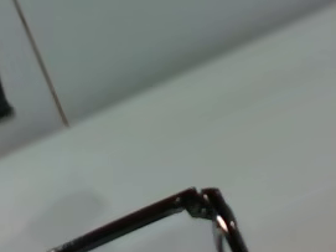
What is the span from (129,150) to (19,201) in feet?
0.345

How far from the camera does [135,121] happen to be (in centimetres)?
70.6

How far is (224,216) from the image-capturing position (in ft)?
1.771

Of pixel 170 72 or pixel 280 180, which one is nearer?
pixel 280 180

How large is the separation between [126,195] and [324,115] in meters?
0.175

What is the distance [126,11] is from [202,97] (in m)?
0.122

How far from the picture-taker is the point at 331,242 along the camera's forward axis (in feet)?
1.659

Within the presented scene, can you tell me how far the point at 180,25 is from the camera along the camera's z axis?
0.778 m

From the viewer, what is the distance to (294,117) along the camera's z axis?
641 millimetres

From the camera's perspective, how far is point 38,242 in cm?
58.4

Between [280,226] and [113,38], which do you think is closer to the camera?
[280,226]

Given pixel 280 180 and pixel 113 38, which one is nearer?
pixel 280 180

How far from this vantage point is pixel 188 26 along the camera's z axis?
0.781m

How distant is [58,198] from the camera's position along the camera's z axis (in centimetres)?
62.9

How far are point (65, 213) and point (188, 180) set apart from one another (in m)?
0.103

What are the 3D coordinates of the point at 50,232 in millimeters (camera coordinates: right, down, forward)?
(-92, 84, 591)

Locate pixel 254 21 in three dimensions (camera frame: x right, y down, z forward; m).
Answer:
(0.093, -0.111, 0.807)

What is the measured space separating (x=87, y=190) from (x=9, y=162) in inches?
4.44

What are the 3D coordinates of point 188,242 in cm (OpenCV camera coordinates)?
(1.4, 8.2, 54.0)

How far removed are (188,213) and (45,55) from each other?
0.250 metres

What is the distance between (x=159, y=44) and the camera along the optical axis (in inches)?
30.54
